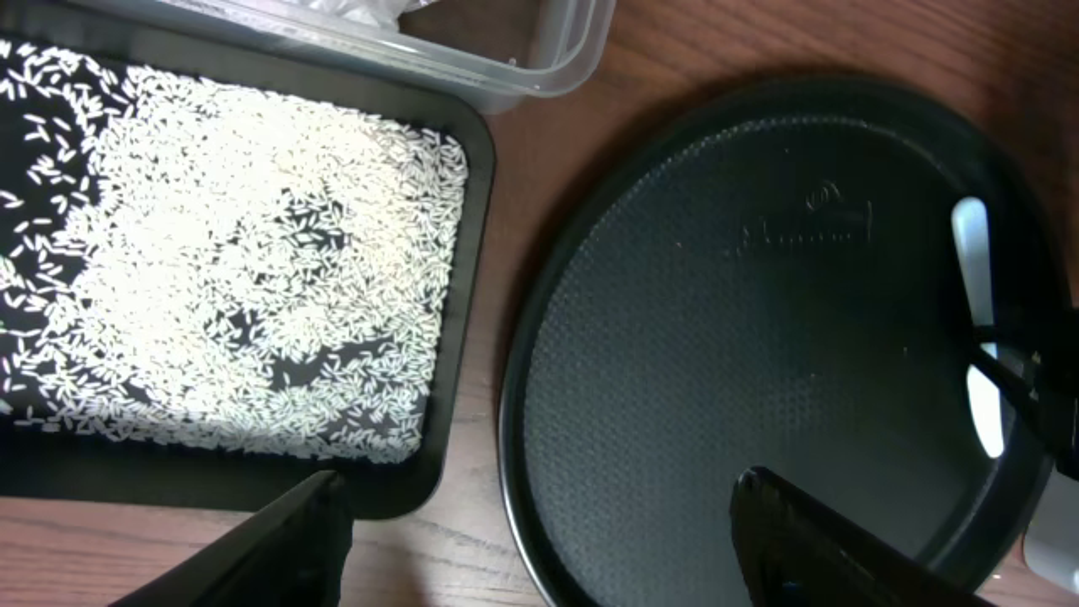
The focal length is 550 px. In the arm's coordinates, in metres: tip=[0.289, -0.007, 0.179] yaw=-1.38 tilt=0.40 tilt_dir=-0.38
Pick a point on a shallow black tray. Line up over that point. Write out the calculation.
Shallow black tray: pixel (464, 304)
Spot straight below the gripper: (462, 327)
Offset right in the image: about 0.001 m
Offset up in the image: about 0.011 m
Image right, in the arm's axes = (cos(yaw), sin(yaw)) = (cos(-1.38), sin(-1.38)) = (0.190, -0.982)
Image up, in the arm's axes = (-sin(yaw), cos(yaw)) = (0.982, 0.190)
Move = offset right * image right + offset up * image up = 0.001 * (0.190, -0.982) + 0.011 * (0.982, 0.190) = (0.011, 0.001) m
Goal = tip + move = (0.289, -0.007) + (0.011, 0.001) = (0.300, -0.006) m
Distance to move = sqrt(0.011^2 + 0.001^2) = 0.011 m
Lined up before the move (within 0.02 m)? 0.011 < 0.02, so yes
